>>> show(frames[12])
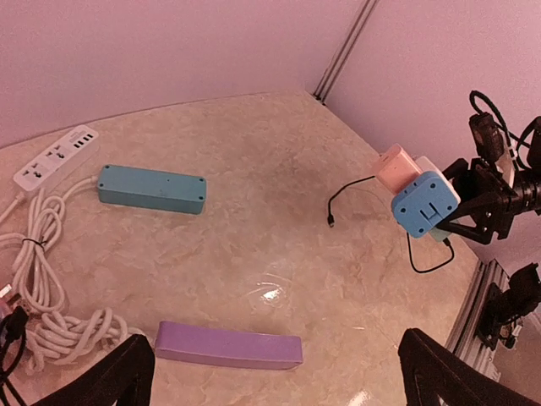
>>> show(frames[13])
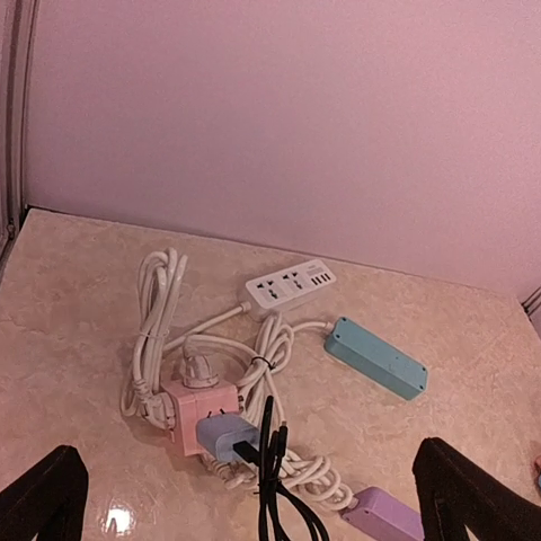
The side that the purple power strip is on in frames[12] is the left.
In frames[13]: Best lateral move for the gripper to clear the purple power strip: left.
